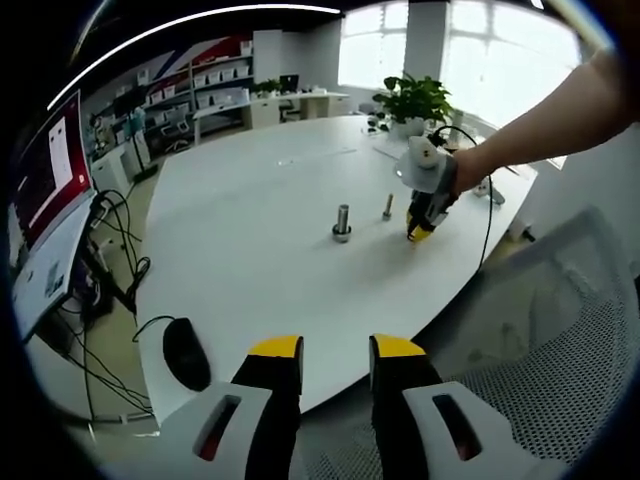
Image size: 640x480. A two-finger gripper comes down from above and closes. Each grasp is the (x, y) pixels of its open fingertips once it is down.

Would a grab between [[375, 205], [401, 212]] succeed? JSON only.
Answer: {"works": true}

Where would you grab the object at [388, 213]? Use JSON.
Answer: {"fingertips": [[378, 203], [398, 212]]}

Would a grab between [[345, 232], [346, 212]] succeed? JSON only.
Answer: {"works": true}

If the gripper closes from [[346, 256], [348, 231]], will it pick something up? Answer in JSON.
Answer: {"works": false, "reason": "misses"}

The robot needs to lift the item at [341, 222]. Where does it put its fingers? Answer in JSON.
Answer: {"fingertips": [[332, 223], [352, 222]]}

